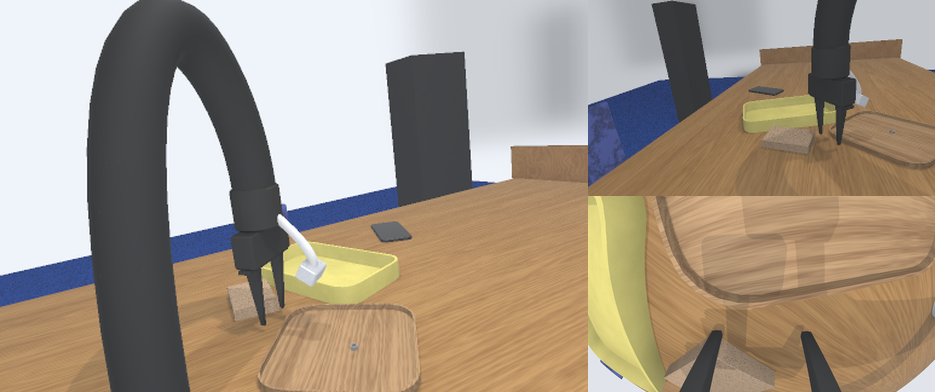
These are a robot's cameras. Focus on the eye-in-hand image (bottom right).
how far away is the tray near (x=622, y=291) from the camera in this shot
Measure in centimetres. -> 6.2 centimetres.
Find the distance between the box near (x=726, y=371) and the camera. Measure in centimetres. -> 10.4 centimetres.
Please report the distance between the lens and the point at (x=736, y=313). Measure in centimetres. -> 9.9 centimetres.
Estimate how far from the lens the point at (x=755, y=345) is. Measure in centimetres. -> 11.6 centimetres.
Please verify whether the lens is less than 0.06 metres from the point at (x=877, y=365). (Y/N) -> N.
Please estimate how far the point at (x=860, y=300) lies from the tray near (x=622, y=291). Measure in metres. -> 0.165 metres.
